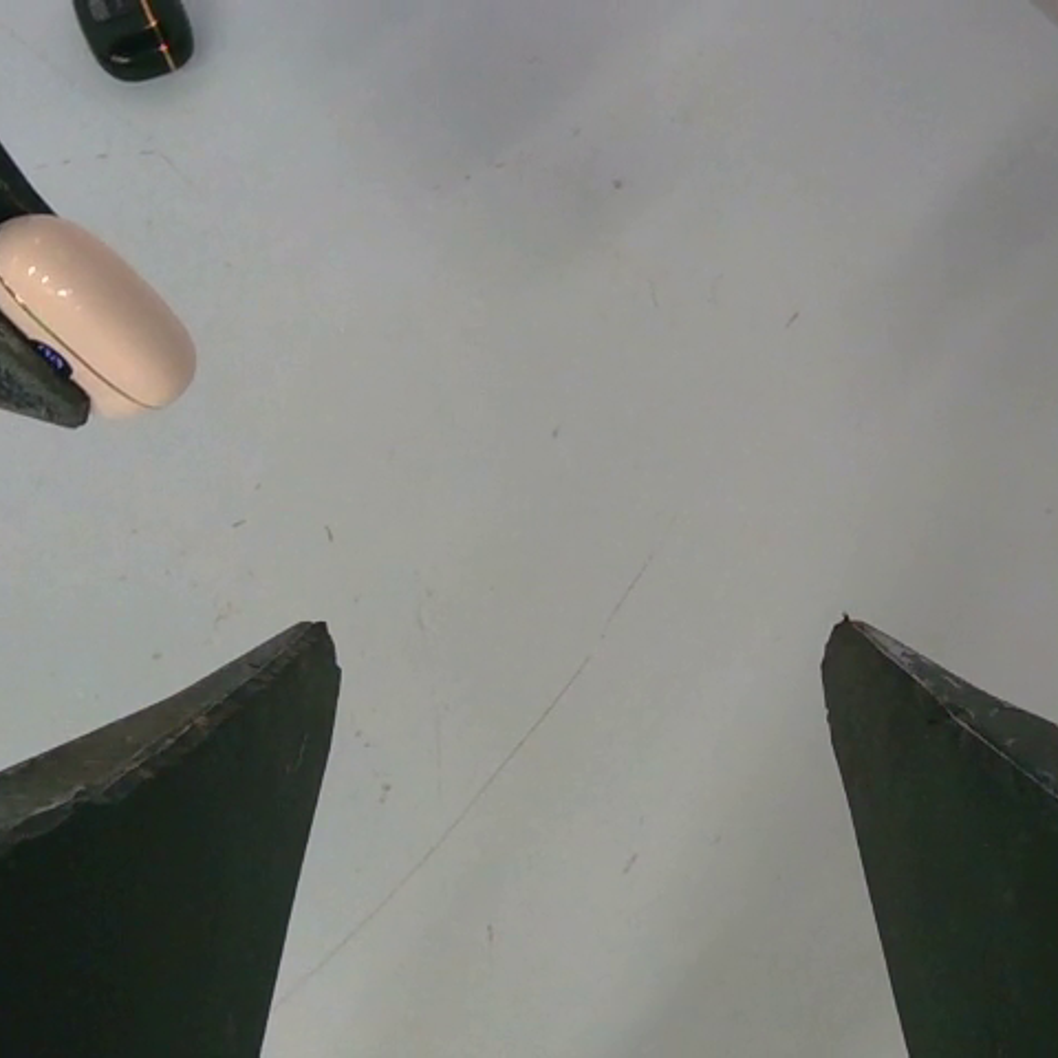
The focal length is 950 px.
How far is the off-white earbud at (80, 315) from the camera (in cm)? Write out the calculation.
Real size ~ 2.7 cm
Endpoints: (46, 348), (132, 268)
Size in the image = sqrt((132 - 46)**2 + (348 - 268)**2) = 117 px
Distance from the camera = focal length * real size / size in the image = 950 * 2.7 / 117 = 21.9 cm
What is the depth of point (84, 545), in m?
0.389
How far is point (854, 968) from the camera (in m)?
0.399
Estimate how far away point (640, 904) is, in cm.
39.2
